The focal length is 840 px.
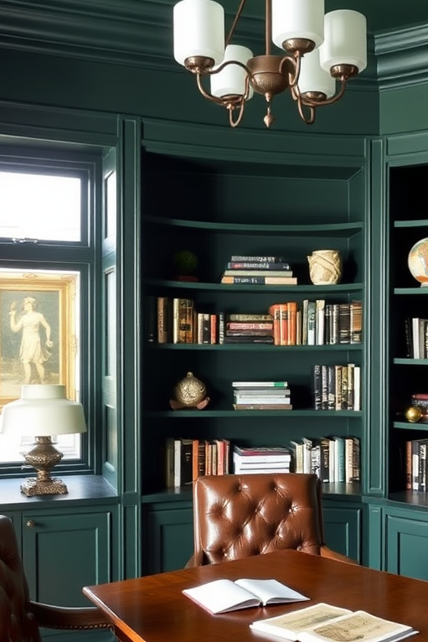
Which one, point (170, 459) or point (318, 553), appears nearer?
point (318, 553)

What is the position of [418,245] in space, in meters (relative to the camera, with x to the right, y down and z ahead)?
(1.02, -0.38, 4.16)

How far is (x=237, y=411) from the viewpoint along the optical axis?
4.22 meters

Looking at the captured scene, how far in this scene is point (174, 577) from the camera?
2.85m

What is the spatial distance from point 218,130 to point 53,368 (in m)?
1.46

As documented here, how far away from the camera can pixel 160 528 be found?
157 inches

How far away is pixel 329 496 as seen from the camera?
4.15 meters

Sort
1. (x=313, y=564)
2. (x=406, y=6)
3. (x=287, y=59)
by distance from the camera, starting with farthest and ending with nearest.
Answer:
(x=406, y=6) > (x=313, y=564) > (x=287, y=59)

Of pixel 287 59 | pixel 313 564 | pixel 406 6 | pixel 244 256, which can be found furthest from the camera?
pixel 244 256

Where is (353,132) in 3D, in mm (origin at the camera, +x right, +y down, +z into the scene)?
(715, -957, 4299)

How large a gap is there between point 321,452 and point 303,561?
138 centimetres

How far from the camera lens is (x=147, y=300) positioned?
4.15m

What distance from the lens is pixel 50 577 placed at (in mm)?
3772

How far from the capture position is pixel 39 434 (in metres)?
3.75

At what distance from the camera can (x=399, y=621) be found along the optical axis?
232 centimetres

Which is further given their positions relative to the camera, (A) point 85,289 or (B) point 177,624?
(A) point 85,289

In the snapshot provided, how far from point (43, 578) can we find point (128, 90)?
2303 mm

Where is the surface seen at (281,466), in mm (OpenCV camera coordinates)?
(347, 752, 4264)

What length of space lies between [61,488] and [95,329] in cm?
90

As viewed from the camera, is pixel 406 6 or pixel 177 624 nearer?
pixel 177 624

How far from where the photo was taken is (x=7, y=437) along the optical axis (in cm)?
426

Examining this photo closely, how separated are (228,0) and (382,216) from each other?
125cm

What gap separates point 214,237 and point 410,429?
1.47 m
